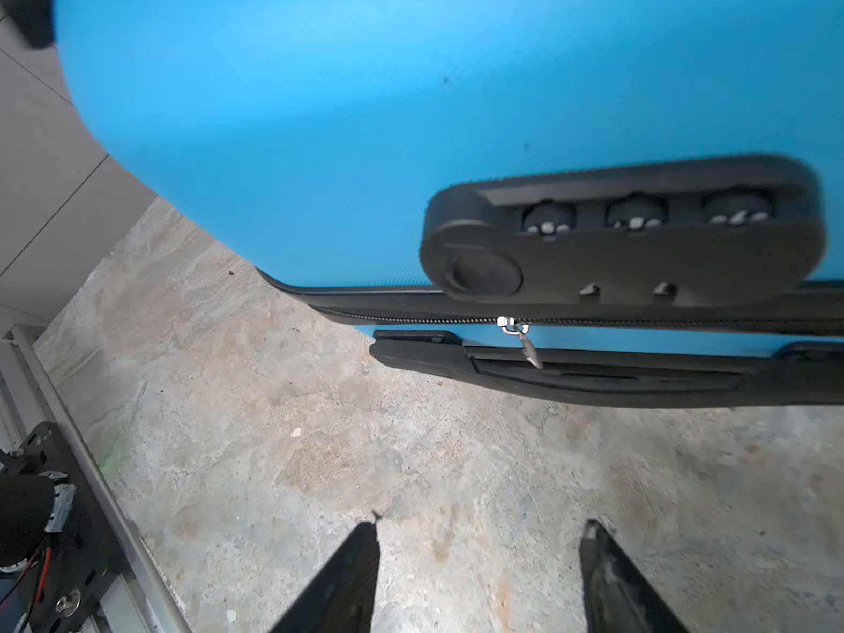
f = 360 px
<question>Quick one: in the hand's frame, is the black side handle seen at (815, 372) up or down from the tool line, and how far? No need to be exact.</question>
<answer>up 0.02 meters</answer>
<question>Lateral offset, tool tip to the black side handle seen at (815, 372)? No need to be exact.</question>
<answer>right 0.12 meters</answer>
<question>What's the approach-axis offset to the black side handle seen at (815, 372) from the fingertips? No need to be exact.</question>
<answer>0.04 meters</answer>
